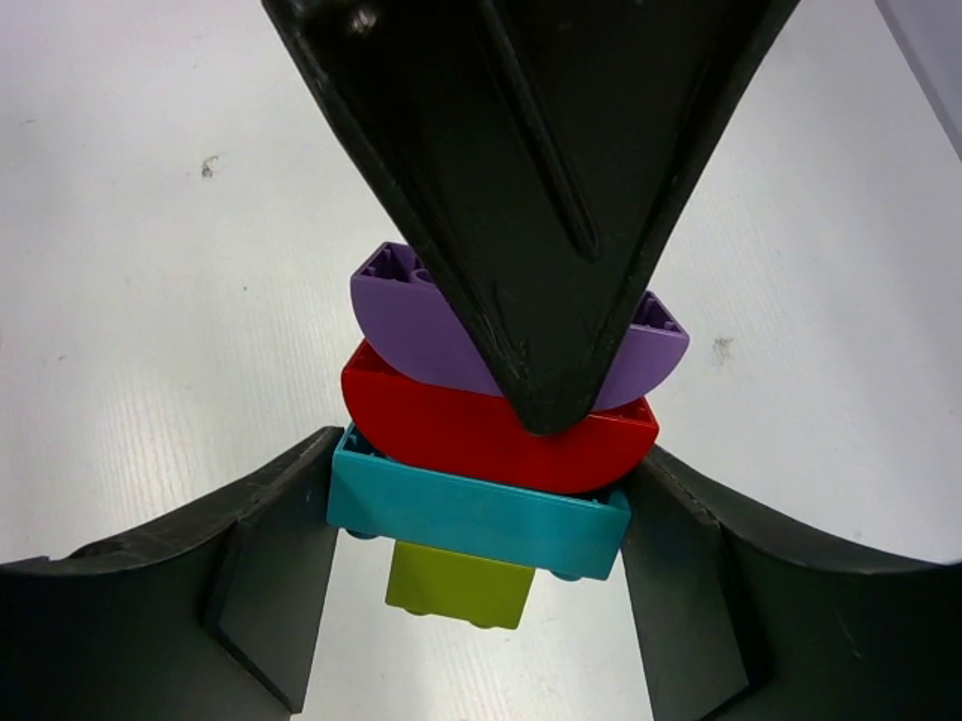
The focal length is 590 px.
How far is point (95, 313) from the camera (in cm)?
34.6
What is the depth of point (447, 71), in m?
0.066
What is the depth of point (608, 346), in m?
0.098
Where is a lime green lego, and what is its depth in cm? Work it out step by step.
Pixel: (483, 592)
Edges: (391, 574), (525, 601)
Span in pixels = sqrt((525 - 391)^2 + (601 - 574)^2) = 137 px
True span ≈ 3.0 cm
Distance = focal length * true span / span in pixels = 590 * 3.0 / 137 = 12.9 cm
